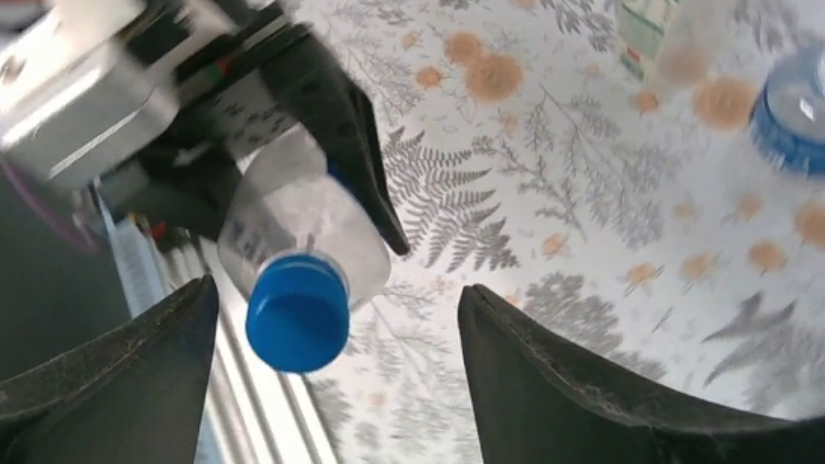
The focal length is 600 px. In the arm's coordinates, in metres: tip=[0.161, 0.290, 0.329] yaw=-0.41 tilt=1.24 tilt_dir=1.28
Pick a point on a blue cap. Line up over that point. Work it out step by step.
Blue cap: pixel (298, 313)
Going straight down, the gripper lands at: (491, 386)
Offset right in the image: about -0.017 m
Offset up in the image: about -0.001 m
Image right, in the arm's axes = (cos(yaw), sin(yaw)) = (cos(-0.41), sin(-0.41)) = (0.917, -0.399)
Image up, in the arm's axes = (-sin(yaw), cos(yaw)) = (0.399, 0.917)
Move = offset right * image right + offset up * image up = -0.017 * (0.917, -0.399) + (-0.001) * (0.399, 0.917) = (-0.016, 0.006) m
Goal = tip + move = (0.161, 0.290) + (-0.016, 0.006) = (0.145, 0.296) m
Length of the move = sqrt((-0.016)^2 + 0.006^2) = 0.017 m
Lined up to begin with (within 0.02 m)? 0.017 < 0.02, so yes
